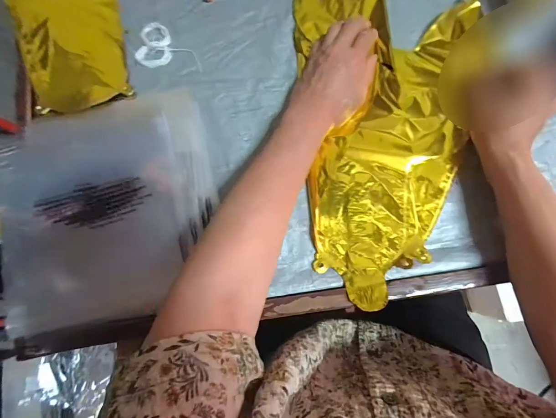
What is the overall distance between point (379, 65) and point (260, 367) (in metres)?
0.38

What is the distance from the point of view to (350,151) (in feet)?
1.21

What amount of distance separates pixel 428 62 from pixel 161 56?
35.3 cm

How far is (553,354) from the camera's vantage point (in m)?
0.26

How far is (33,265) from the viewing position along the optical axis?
355mm

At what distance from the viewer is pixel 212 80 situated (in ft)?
1.28

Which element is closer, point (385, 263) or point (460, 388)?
point (460, 388)

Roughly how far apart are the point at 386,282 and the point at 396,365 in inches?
3.39

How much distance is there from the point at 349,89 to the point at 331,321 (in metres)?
0.28

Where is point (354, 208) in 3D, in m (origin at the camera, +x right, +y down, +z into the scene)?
(0.092, -0.001, 0.350)

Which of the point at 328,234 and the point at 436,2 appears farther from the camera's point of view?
the point at 436,2

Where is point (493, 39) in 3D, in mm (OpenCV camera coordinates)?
(281, -221, 380)

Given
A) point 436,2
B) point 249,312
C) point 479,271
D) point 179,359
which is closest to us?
point 179,359

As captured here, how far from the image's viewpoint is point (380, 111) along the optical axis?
37.2 centimetres

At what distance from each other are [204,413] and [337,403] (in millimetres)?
126

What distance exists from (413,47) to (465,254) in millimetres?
274

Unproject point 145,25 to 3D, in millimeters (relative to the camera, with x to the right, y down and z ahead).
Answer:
(-179, -248, 394)

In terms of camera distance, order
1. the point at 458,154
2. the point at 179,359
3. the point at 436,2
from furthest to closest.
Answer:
the point at 436,2
the point at 458,154
the point at 179,359

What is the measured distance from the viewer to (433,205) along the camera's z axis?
0.35m

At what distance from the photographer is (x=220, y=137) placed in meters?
0.37

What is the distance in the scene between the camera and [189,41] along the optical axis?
0.40 meters

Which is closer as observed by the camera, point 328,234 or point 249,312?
point 249,312

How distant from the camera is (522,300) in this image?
0.29m
